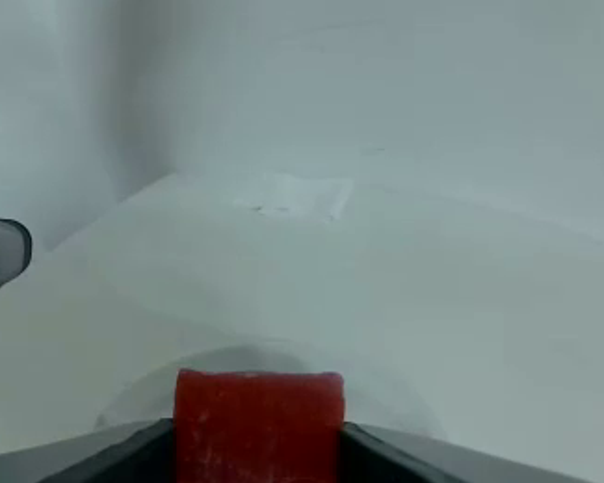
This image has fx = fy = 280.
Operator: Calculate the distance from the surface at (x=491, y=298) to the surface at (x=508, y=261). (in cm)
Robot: 6.0cm
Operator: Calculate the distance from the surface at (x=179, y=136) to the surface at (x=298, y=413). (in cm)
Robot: 45.1cm
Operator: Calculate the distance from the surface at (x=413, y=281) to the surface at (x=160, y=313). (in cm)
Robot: 20.6cm
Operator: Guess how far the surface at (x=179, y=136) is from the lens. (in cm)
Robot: 42.2cm
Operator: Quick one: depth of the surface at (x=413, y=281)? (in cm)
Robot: 22.3cm
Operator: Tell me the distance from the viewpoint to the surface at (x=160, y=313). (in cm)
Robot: 20.1cm
